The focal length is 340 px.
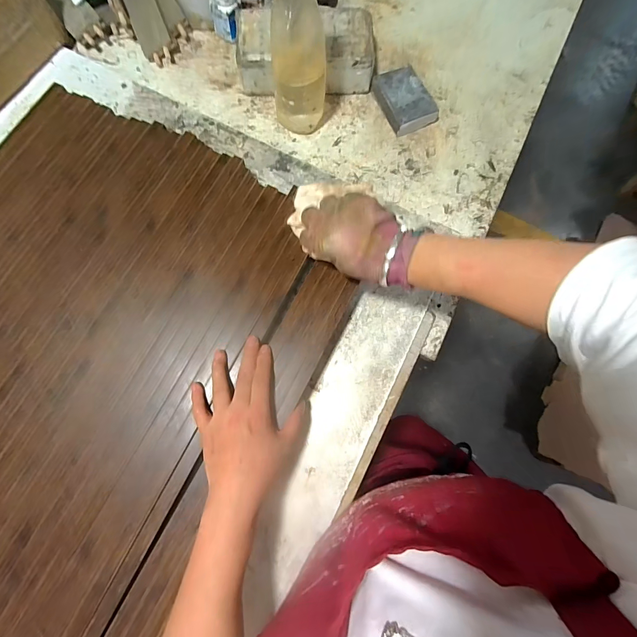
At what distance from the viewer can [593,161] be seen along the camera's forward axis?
150.8cm

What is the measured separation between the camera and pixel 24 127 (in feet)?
1.50

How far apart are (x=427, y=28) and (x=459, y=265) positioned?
567 mm

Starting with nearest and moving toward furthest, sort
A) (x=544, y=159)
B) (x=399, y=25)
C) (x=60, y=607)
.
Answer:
(x=60, y=607), (x=399, y=25), (x=544, y=159)

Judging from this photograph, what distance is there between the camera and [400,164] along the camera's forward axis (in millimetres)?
534

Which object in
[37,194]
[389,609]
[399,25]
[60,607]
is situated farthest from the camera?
[399,25]

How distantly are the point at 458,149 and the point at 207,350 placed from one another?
49.5 centimetres

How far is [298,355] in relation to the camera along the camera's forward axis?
0.40 m

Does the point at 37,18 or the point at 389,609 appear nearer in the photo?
the point at 389,609

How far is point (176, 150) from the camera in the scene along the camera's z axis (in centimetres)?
45.5

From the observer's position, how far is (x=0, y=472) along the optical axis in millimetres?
356

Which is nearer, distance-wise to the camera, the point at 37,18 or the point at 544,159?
the point at 37,18

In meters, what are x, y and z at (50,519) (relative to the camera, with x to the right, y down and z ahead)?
(-0.273, 0.205, 0.346)

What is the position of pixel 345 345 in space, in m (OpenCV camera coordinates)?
(0.036, 0.035, 0.444)

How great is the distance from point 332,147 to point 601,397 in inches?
18.94

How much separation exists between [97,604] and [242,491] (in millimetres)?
186

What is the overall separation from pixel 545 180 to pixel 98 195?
190.1 cm

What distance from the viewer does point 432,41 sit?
0.60 m

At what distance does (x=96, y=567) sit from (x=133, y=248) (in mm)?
344

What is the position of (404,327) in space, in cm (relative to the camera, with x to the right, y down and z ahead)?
(11.4, 1.1, 45.4)

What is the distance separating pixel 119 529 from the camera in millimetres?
345

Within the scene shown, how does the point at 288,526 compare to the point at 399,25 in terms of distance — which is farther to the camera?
the point at 399,25

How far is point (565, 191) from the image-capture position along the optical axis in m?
1.59
